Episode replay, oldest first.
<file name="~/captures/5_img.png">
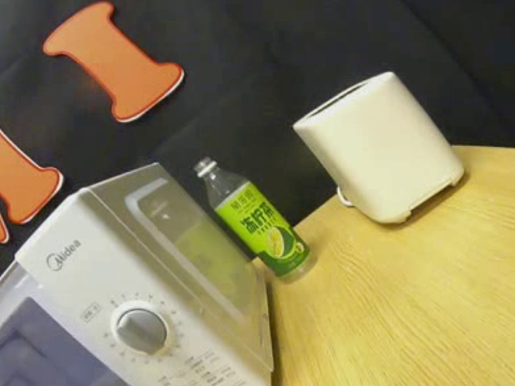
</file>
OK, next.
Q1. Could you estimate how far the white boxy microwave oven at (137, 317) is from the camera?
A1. 28.7 cm

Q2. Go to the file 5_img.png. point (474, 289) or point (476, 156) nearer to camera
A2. point (474, 289)

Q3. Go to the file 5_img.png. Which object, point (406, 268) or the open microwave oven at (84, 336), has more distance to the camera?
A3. point (406, 268)

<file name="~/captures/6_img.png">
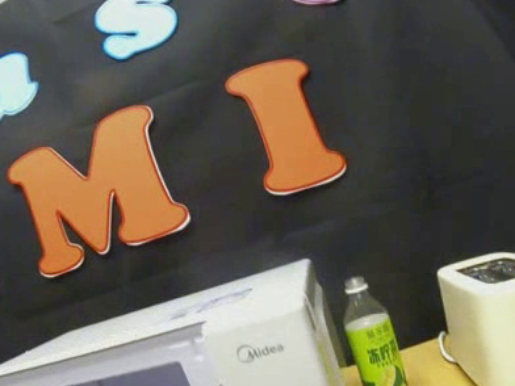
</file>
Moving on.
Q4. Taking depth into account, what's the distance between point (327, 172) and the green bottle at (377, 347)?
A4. 37.5 cm

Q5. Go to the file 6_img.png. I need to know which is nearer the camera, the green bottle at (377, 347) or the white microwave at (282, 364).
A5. the white microwave

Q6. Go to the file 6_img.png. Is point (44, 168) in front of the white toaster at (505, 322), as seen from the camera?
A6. no

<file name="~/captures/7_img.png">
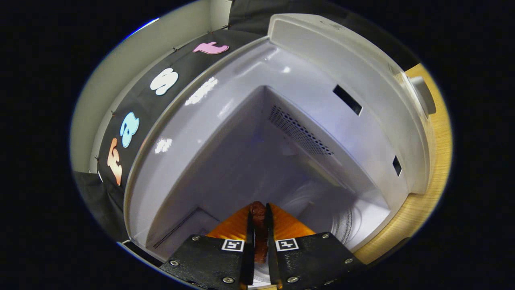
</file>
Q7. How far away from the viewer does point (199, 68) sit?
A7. 49.2 cm

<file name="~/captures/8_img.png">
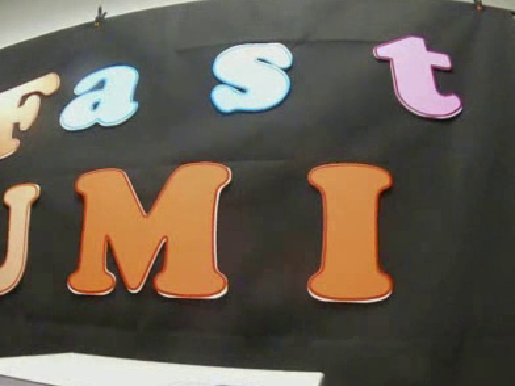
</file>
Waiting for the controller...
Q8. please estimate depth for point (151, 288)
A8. 75.1 cm

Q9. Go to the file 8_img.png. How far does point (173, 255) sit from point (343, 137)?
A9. 42.5 cm

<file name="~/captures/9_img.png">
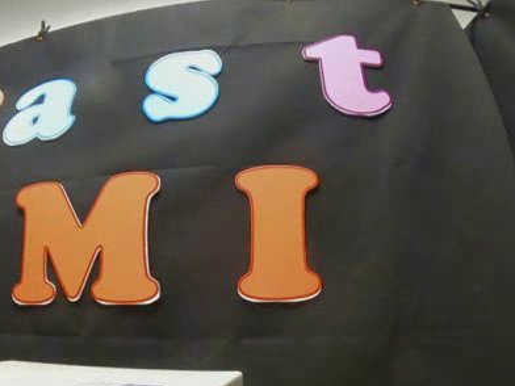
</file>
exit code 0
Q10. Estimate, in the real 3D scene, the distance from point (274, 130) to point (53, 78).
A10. 61.3 cm

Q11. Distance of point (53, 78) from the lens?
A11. 98.1 cm

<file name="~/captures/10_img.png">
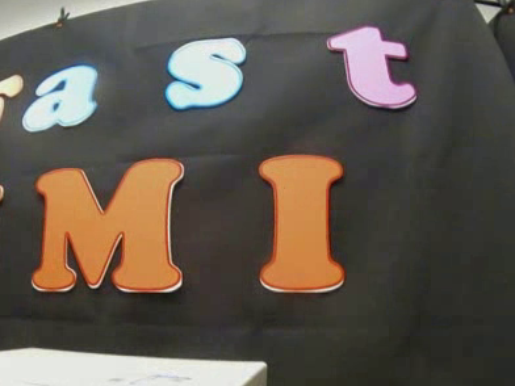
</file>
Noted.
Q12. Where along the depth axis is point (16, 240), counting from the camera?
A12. 80.9 cm

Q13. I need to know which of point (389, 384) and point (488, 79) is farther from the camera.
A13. point (488, 79)

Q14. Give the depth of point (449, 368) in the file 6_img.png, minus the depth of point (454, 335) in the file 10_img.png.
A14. -11.6 cm

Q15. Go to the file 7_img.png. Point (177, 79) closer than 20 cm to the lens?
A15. no

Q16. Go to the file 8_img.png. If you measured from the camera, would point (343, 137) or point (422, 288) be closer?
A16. point (422, 288)

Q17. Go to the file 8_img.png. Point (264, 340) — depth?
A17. 68.7 cm

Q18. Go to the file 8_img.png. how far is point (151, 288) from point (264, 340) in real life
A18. 24.3 cm

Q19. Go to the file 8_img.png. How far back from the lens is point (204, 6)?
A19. 106.4 cm

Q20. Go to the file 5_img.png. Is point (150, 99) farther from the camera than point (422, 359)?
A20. yes

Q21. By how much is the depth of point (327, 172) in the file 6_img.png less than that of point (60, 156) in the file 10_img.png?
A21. 12.8 cm

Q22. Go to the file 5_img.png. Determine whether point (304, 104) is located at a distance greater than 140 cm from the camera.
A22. no

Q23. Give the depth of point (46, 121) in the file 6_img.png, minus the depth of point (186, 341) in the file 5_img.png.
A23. 51.2 cm

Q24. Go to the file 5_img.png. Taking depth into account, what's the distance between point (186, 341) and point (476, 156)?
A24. 43.9 cm

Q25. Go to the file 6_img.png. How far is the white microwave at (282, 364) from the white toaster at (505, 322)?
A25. 27.8 cm

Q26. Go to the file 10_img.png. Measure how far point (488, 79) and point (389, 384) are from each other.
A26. 80.8 cm

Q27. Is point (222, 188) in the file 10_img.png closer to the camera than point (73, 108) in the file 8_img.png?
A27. yes

